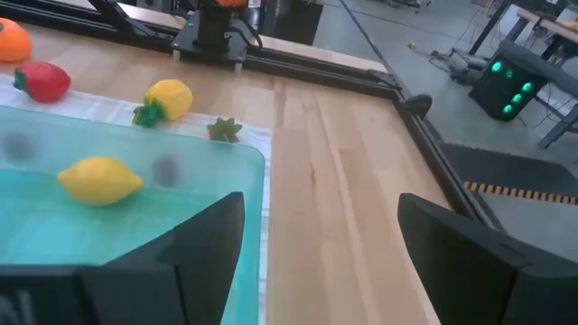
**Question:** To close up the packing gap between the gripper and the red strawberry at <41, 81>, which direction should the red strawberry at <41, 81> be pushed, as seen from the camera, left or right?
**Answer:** Right.

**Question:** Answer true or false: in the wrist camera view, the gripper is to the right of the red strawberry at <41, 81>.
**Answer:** True.

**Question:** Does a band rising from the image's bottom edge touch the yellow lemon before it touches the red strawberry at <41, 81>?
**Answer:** Yes.

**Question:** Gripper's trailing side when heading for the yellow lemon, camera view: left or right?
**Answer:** Right.

